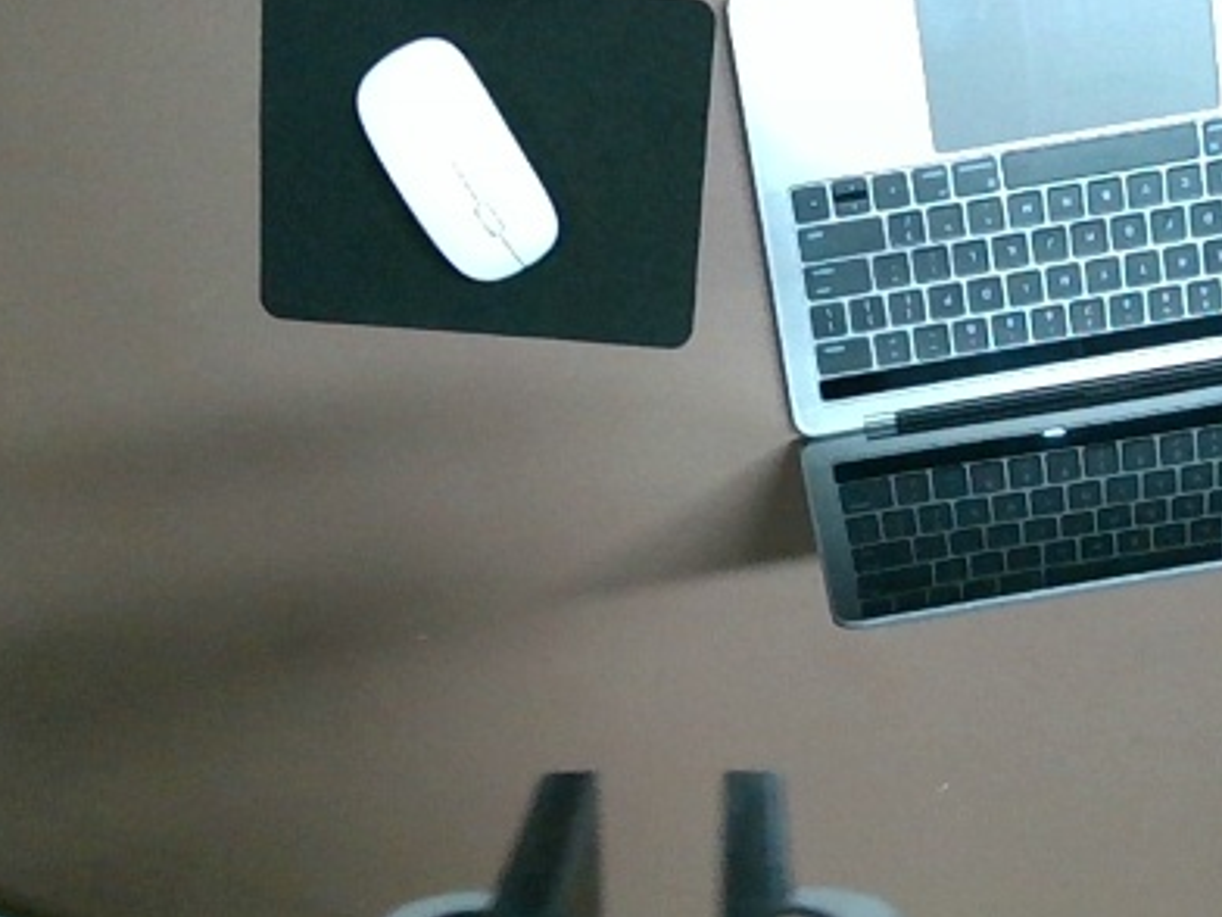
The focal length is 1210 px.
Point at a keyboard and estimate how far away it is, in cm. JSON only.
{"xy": [1111, 241], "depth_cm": 56.7}
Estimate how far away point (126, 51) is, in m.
0.55
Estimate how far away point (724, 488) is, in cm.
59.3
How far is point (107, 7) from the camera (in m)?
0.54
